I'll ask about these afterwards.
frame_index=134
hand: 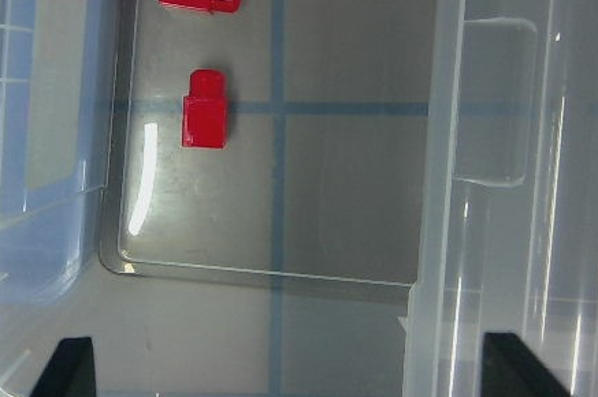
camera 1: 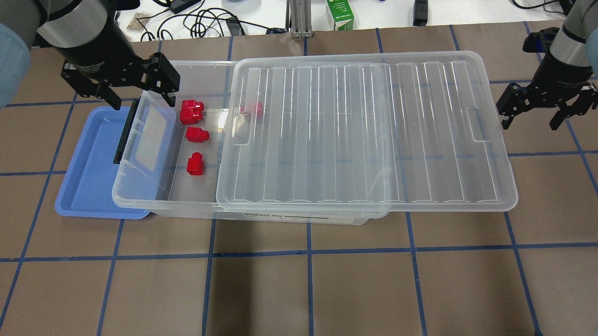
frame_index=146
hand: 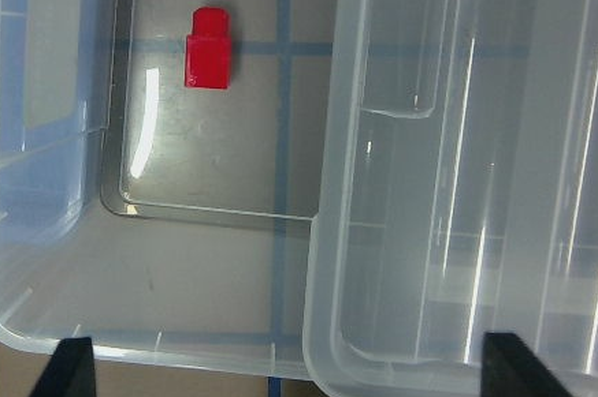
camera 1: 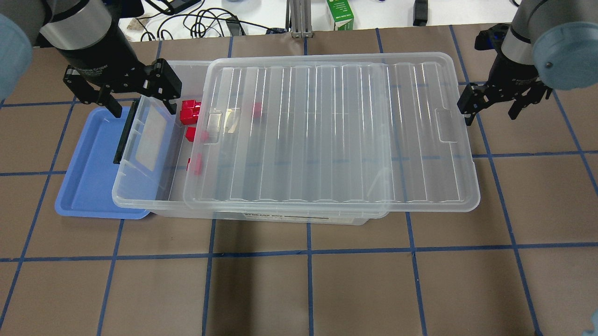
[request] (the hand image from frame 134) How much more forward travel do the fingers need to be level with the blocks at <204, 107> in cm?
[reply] Approximately 30.0 cm.
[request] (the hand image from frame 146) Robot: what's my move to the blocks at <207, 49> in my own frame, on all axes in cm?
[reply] Left: 3.4 cm, up: 7.5 cm, forward: 29.2 cm.
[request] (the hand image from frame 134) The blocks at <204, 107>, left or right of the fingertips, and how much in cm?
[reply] Left: 3.7 cm.
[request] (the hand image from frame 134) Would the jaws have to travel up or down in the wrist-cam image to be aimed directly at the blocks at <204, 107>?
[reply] Up.
